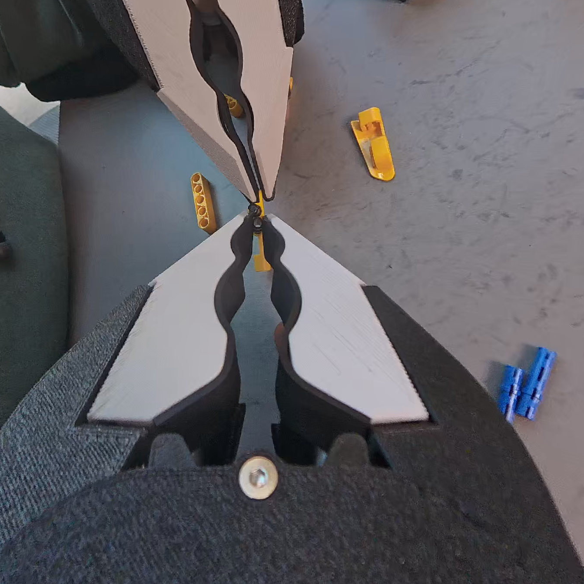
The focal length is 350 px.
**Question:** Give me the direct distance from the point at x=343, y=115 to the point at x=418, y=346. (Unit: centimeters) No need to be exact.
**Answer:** 15 centimeters

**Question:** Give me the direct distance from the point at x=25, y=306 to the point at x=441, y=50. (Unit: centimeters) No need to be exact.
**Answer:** 26 centimeters

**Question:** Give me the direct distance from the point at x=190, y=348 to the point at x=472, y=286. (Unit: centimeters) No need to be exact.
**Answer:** 11 centimeters

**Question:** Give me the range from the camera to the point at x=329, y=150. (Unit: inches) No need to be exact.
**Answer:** Approximately 7 inches.

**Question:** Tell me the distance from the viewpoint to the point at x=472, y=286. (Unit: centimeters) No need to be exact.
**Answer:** Approximately 14 centimeters.

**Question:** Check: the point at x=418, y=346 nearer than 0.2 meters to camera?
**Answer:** yes

